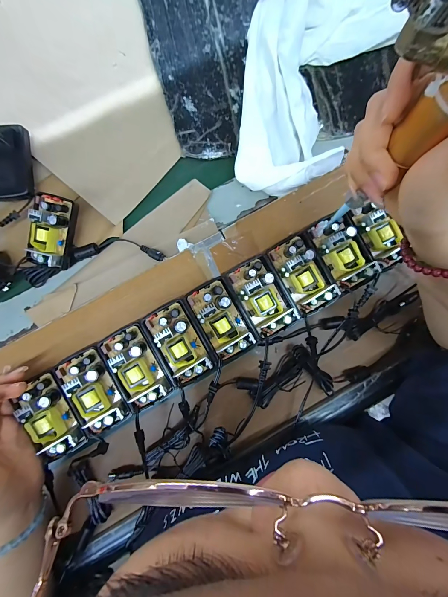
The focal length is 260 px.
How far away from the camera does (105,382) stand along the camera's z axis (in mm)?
268

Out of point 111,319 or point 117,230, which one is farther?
point 117,230

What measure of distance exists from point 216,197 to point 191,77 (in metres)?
0.150

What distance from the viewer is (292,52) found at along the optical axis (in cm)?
31.0

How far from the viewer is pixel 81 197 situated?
32.5cm

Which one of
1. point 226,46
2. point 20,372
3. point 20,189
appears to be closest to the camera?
point 20,372

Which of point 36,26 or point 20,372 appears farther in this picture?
point 36,26

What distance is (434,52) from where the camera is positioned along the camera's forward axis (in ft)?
0.318

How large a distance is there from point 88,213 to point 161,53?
218 millimetres

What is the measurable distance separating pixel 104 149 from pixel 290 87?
228 mm

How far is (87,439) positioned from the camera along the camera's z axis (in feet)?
0.857

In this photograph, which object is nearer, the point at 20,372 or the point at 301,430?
the point at 20,372

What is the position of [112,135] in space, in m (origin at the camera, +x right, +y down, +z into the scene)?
(-0.138, -0.203, 0.329)

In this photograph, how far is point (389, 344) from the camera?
34.4 centimetres

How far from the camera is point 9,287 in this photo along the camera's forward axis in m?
0.318

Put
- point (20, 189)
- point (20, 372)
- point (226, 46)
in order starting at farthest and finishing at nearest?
point (226, 46) → point (20, 189) → point (20, 372)

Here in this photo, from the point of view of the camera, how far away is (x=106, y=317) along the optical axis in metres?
0.278

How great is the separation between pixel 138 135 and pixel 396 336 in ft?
1.368

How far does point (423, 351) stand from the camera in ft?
1.034

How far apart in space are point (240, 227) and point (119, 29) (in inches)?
11.77

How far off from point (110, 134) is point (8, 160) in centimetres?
11.6

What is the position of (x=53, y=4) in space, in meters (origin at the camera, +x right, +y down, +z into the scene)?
(-0.208, -0.358, 0.322)

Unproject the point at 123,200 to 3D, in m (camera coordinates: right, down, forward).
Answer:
(-0.125, -0.121, 0.328)
